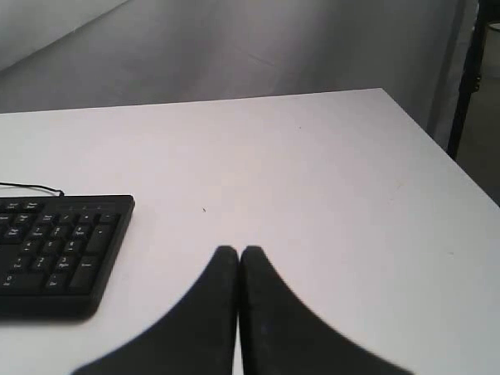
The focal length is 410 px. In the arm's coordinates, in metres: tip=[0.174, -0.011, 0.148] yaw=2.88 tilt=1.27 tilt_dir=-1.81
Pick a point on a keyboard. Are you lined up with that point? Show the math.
Keyboard: at (44, 252)
Spot straight below the gripper: below the picture
Offset right in the picture ≈ -0.157 m
Offset up in the picture ≈ 0.149 m
Picture right, in the arm's axes = (cos(yaw), sin(yaw)) = (cos(2.88), sin(2.88)) = (-0.966, 0.259)
Picture up, in the arm's axes = (-sin(yaw), cos(yaw)) = (-0.259, -0.966)
Move = offset right * picture right + offset up * picture up = -0.157 * (-0.966, 0.259) + 0.149 * (-0.259, -0.966) = (0.113, -0.185) m
Target = tip + move = (0.174, -0.011) + (0.113, -0.185) = (0.287, -0.196) m
Distance to move = sqrt(0.113^2 + (-0.185)^2) = 0.217 m
Lined up (within 0.02 m)? 0.217 >= 0.02, so no
